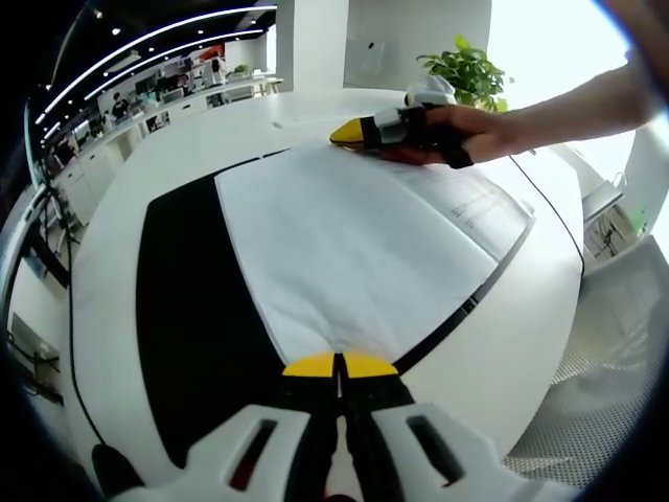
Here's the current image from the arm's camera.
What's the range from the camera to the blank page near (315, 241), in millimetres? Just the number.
179
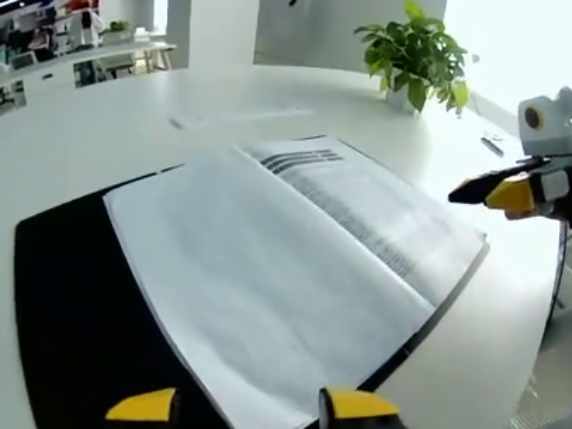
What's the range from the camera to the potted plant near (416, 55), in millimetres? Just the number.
714
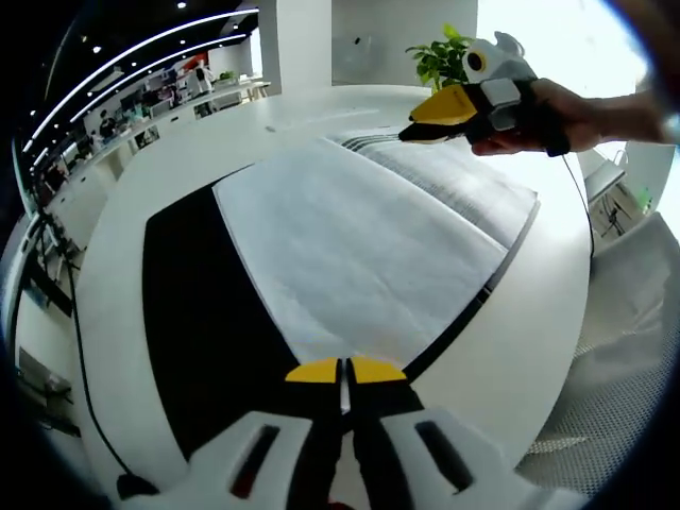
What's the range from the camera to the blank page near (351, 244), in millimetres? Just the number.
177
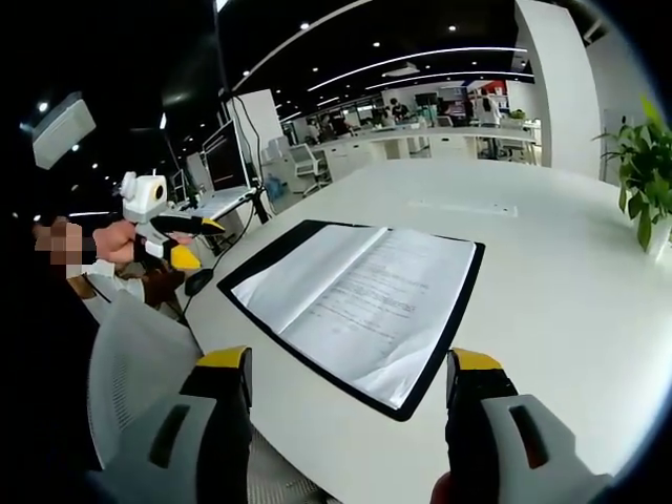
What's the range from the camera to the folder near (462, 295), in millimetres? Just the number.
263
